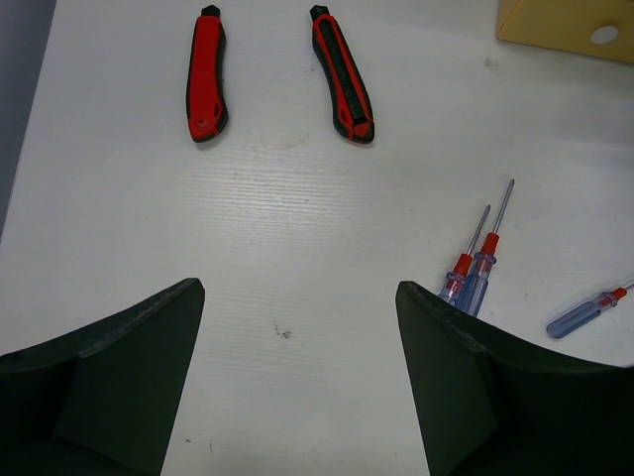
- How far back from the lens is the spot at pixel (557, 88)?
- 40.7 centimetres.
- How far from the camera would you say the spot at pixel (600, 169) is?
- 39.2 centimetres.
- I want to know how far the spot at pixel (356, 362) is from the spot at pixel (571, 203).
- 26.7 centimetres.
- How far is the spot at pixel (98, 187) from me, looking through this camera?
- 38.4 centimetres.
- For this image, determine the depth of the spot at pixel (356, 362).
- 35.6 centimetres.
- What's the distance from my viewpoint to the spot at pixel (195, 189)?
- 38.4 centimetres.
- From the camera, how far is the spot at pixel (110, 221)?
- 37.8 centimetres.
- Estimate the true distance between the spot at pixel (110, 221) and the spot at pixel (195, 189).
- 8.9 centimetres.
